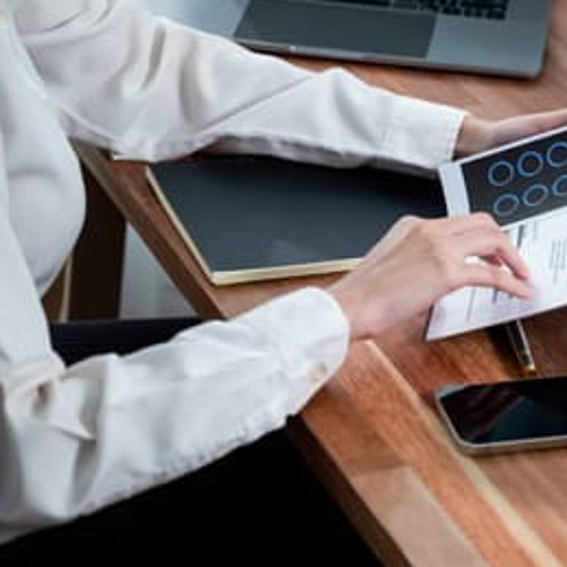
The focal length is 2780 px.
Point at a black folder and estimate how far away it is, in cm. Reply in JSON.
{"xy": [283, 213], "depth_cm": 186.3}
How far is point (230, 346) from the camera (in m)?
1.636
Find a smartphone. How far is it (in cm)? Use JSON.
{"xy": [537, 410], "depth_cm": 168.6}
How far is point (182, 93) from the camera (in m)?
1.947
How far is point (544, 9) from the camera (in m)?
2.202
